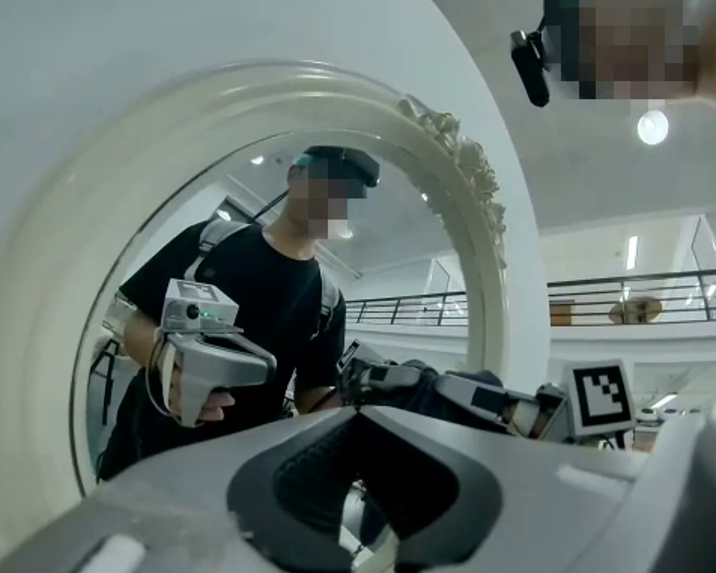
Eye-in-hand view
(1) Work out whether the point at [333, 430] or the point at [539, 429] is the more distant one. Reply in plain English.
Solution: Of the point at [333, 430] and the point at [539, 429], the one sitting further away is the point at [539, 429].
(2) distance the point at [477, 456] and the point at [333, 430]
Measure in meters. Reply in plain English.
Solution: distance from the point at [477, 456] to the point at [333, 430] is roughly 0.057 m
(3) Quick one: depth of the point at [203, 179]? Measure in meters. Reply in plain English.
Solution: Along the camera's viewing axis, the point at [203, 179] is 0.122 m out.
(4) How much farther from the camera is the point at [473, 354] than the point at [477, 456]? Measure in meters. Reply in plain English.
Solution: The distance from the camera to the point at [473, 354] exceeds that to the point at [477, 456] by 0.306 m.
